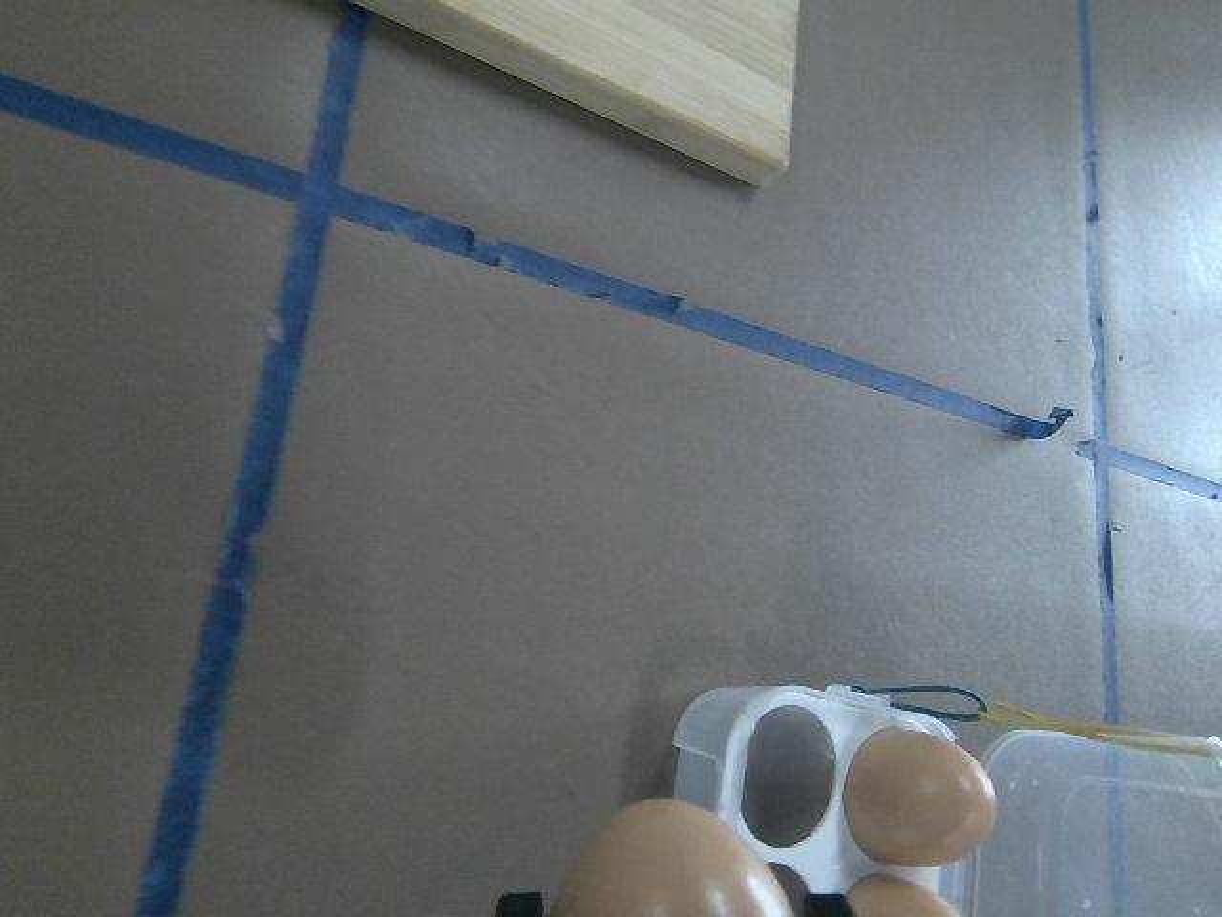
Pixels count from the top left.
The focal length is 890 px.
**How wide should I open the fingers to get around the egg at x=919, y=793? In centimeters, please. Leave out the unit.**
4.6

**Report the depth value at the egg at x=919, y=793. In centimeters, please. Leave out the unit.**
28.2

